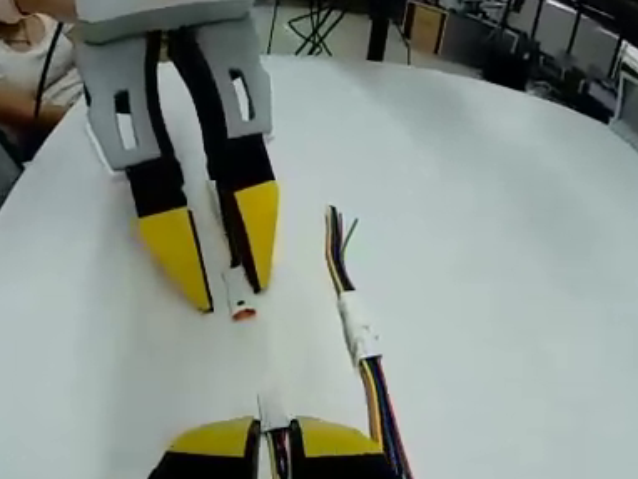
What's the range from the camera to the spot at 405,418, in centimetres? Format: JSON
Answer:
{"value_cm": 12.6}
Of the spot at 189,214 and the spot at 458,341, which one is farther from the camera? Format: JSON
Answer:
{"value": "spot at 458,341"}
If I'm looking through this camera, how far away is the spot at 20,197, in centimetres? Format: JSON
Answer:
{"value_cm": 18.8}
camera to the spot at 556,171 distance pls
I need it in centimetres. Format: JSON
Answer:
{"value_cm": 33.6}
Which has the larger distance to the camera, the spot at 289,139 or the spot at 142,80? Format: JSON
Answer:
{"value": "spot at 289,139"}
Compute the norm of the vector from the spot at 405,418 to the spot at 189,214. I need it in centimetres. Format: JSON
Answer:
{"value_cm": 12.1}
